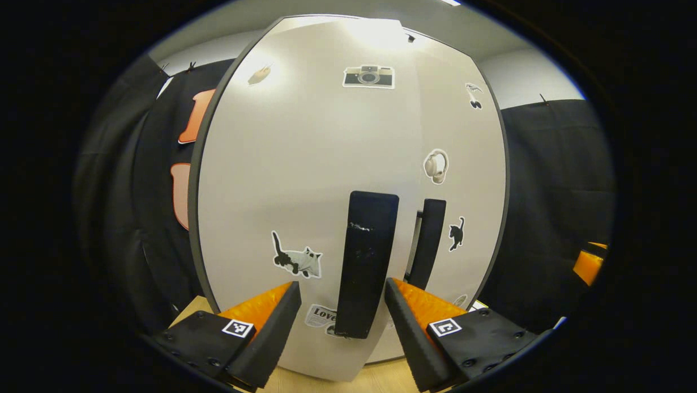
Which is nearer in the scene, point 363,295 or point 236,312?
point 236,312

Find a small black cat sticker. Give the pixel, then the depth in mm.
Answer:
(456, 233), 203 mm

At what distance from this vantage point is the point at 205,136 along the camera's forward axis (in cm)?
16.1

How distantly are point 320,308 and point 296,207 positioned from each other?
0.128m

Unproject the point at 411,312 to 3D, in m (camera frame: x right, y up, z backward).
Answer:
(0.041, -0.083, -0.088)

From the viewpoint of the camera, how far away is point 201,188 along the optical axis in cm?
16.4

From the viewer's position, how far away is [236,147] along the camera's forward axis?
0.527 ft

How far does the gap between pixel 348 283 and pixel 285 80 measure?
10.00 inches

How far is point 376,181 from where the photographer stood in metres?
0.153

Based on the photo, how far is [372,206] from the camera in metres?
0.151

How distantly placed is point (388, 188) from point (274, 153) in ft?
0.366

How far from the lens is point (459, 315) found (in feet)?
0.233

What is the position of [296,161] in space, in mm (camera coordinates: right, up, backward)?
(-47, 36, -157)

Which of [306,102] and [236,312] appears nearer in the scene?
[236,312]

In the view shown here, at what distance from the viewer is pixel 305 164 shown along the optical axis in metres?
0.157

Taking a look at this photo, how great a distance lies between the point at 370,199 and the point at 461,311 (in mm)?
123

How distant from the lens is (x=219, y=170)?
162 millimetres

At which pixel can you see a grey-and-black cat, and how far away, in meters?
[296, 260], 0.160 meters
